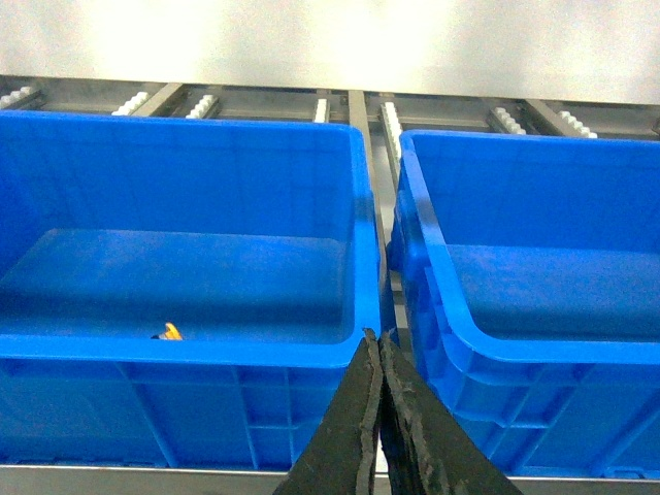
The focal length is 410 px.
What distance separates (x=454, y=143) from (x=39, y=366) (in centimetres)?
43.3

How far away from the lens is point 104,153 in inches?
19.17

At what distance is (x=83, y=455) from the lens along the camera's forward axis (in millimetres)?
321

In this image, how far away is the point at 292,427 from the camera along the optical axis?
27.2 cm

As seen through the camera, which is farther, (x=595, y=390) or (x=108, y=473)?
(x=108, y=473)

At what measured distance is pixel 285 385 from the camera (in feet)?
0.778

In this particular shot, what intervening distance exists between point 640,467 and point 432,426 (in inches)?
14.36

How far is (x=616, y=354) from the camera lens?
226 millimetres

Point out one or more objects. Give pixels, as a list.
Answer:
- blue box (187, 350)

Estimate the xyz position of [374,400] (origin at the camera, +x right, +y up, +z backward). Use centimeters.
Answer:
(0.7, -2.7, -7.8)

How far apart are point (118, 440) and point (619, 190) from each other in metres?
0.593

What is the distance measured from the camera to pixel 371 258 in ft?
0.955

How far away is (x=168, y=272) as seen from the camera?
511 mm

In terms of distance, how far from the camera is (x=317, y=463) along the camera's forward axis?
6.4 centimetres

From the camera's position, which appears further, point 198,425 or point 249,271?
point 249,271

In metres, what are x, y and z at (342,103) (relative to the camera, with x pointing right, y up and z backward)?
(0.019, 0.392, -1.054)

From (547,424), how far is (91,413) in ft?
0.987

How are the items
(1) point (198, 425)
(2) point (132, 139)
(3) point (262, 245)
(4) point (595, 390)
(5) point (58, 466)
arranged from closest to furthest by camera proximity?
(4) point (595, 390) < (1) point (198, 425) < (5) point (58, 466) < (2) point (132, 139) < (3) point (262, 245)
